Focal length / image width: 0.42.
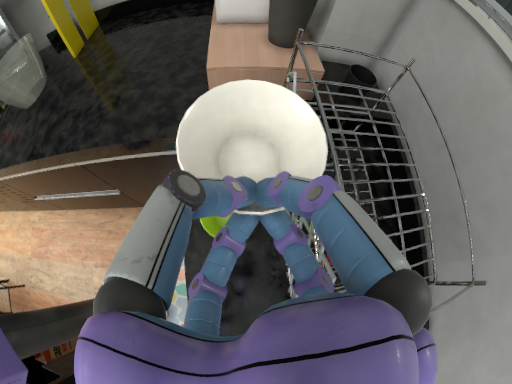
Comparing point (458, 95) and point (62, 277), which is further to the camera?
point (62, 277)

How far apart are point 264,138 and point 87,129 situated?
68.7cm

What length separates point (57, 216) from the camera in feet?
4.219

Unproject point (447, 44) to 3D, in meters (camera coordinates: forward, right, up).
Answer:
(0.268, 0.447, 0.344)

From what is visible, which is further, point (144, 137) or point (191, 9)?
point (191, 9)

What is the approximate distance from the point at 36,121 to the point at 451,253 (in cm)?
151.6

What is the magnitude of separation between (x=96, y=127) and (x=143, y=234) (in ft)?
2.425

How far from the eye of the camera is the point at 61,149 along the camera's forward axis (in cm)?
52.5

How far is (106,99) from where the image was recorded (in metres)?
0.594

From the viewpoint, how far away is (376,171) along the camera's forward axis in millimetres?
594

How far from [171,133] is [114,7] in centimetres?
106.2

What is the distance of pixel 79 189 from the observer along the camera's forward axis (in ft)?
2.989

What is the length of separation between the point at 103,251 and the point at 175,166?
1078 millimetres

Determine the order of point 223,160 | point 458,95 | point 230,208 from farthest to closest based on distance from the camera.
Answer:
point 458,95 > point 223,160 > point 230,208

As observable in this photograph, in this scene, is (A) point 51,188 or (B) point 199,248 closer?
(B) point 199,248

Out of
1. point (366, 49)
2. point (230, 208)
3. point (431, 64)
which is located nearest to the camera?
point (230, 208)

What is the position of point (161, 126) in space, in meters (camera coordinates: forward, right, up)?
(0.575, -0.281, 0.195)

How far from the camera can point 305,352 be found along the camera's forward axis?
0.074 feet

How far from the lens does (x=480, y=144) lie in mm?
258

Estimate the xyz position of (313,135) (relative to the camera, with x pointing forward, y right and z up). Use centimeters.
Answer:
(18.8, 5.3, 5.2)

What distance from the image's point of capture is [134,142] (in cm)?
55.7

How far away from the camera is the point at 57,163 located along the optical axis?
0.567 m

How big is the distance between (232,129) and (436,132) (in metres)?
0.504
